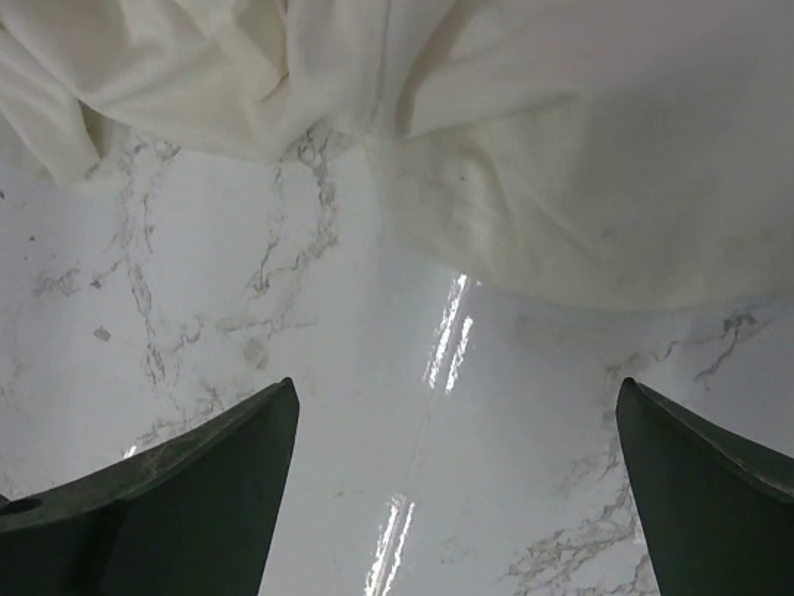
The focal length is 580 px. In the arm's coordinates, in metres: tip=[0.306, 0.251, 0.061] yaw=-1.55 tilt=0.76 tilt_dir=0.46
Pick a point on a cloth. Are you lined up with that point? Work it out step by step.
Cloth: at (614, 137)
Where the gripper would land if lowered vertically: (511, 354)
Error right in the picture ≈ 0.031 m
Error up in the picture ≈ 0.068 m
Picture right, in the arm's axes = (cos(yaw), sin(yaw)) = (cos(-1.55), sin(-1.55)) = (0.021, -1.000)
Picture up, in the arm's axes = (-sin(yaw), cos(yaw)) = (1.000, 0.021)
Move = error right · picture right + error up · picture up = 0.031 · (0.021, -1.000) + 0.068 · (1.000, 0.021) = (0.069, -0.030) m
Goal = tip + move = (0.306, 0.251) + (0.069, -0.030) = (0.375, 0.221) m
Length of the move = √(0.069² + (-0.030)²) = 0.075 m
Lined up (within 0.02 m)? 0.075 ≥ 0.02, so no
